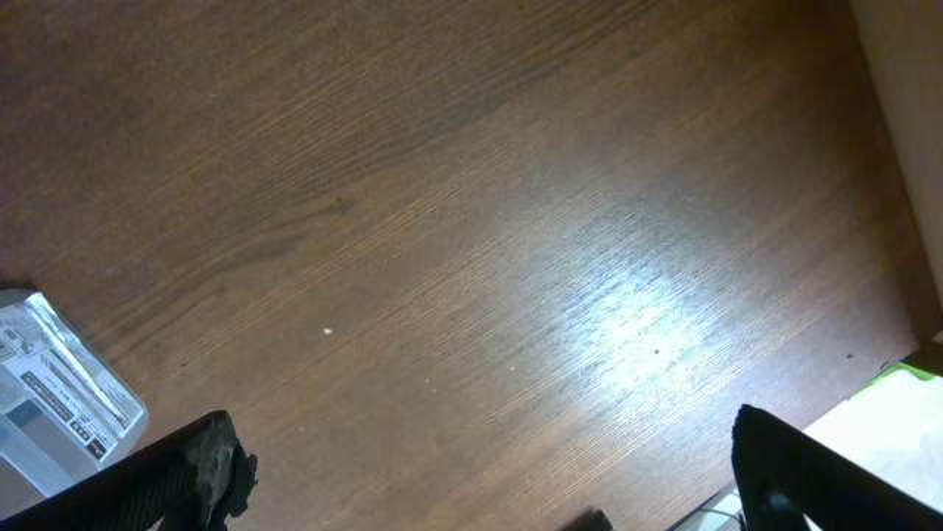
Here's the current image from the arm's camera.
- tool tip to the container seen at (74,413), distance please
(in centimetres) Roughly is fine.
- My estimate: 25 cm.
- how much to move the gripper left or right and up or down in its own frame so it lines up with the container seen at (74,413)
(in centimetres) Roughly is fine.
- Shift 20 cm to the left and 10 cm down.
